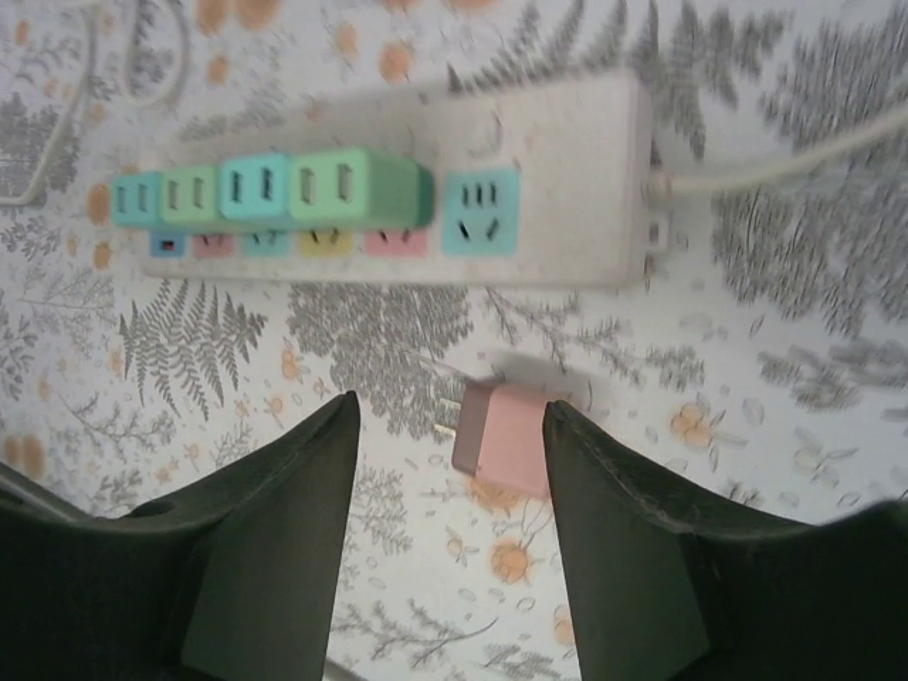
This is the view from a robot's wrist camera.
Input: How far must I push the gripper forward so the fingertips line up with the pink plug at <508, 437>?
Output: 1.4 inches
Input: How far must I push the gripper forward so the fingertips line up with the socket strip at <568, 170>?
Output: 3.9 inches
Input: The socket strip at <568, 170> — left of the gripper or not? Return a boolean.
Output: False
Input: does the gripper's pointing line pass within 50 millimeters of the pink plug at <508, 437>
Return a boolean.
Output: False
